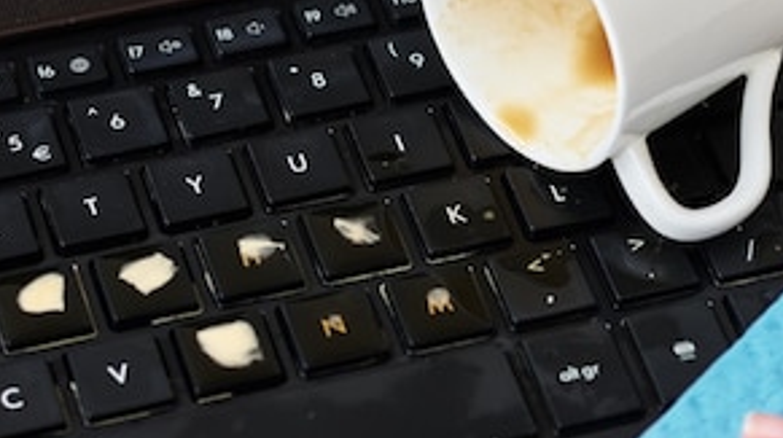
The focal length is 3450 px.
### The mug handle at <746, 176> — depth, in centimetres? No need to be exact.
About 59 centimetres.

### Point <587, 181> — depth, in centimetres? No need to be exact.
About 60 centimetres.

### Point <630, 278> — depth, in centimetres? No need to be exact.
About 59 centimetres.

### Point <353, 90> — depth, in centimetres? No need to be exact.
About 61 centimetres.

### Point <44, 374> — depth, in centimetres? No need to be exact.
About 57 centimetres.

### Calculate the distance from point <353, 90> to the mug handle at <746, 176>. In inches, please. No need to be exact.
About 3 inches.

